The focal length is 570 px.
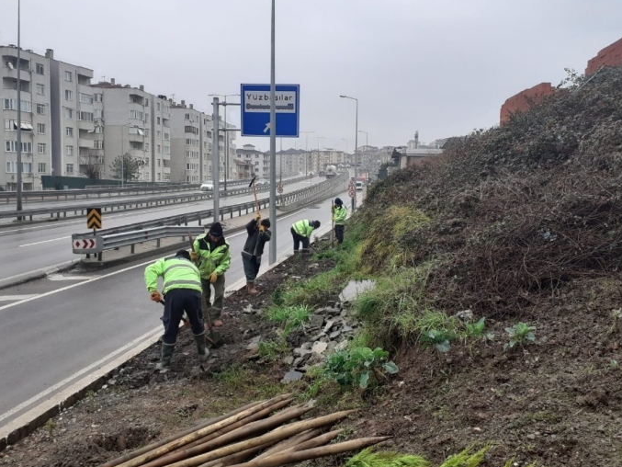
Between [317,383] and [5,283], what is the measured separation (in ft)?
33.3

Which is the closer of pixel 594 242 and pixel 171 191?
pixel 594 242

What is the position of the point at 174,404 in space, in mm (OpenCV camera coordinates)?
(-1418, 1775, 5924)

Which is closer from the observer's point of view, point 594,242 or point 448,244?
point 594,242

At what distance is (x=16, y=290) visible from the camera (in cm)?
1259

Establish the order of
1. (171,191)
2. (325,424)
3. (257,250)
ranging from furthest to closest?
(171,191) > (257,250) > (325,424)

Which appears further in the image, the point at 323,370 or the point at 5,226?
the point at 5,226

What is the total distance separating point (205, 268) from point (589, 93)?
9.91m

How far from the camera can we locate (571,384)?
4138 mm

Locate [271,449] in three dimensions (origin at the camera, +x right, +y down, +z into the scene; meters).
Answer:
(-0.26, 1.44, 3.80)

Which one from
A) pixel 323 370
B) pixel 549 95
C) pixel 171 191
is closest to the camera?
pixel 323 370

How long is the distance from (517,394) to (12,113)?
63838 mm

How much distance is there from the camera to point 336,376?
17.4ft

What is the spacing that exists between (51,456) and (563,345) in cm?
445

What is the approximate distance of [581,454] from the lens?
3.33 metres

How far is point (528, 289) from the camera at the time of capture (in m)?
6.23

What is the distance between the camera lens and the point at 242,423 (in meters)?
4.35

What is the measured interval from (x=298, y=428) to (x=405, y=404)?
1.04 metres

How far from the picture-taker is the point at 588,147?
32.7ft

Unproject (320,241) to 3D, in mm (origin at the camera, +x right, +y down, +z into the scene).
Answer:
(331, 281, 20552)

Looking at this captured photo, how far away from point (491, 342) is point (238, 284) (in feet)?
28.9

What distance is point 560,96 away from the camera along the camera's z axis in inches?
586

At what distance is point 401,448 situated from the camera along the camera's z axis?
12.6ft
